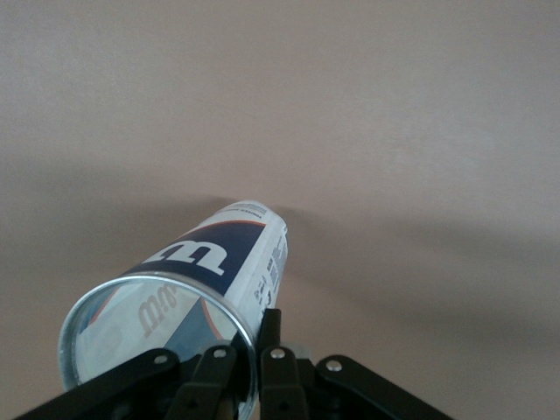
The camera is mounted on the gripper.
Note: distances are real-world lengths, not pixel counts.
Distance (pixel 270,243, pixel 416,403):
13.9 cm.
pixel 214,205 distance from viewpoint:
36.9 cm.
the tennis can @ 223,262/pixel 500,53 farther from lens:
Pixel 500,53.
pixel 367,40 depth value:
35.2 cm.
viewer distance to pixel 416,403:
9.2 cm.
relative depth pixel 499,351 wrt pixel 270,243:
21.4 cm.
